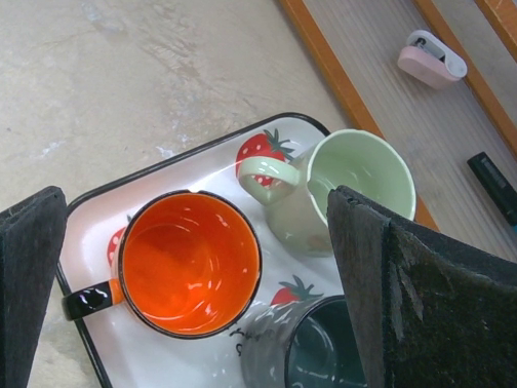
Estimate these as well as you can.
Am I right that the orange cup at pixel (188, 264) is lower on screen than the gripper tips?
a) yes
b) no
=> a
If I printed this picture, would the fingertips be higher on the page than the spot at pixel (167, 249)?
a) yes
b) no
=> a
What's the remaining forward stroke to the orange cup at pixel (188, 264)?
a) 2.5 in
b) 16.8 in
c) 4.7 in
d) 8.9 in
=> a
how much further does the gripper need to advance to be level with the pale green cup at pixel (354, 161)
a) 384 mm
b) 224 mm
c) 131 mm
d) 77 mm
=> c
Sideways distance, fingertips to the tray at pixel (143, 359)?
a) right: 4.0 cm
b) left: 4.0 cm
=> b
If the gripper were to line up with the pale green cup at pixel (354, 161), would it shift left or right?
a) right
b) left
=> a
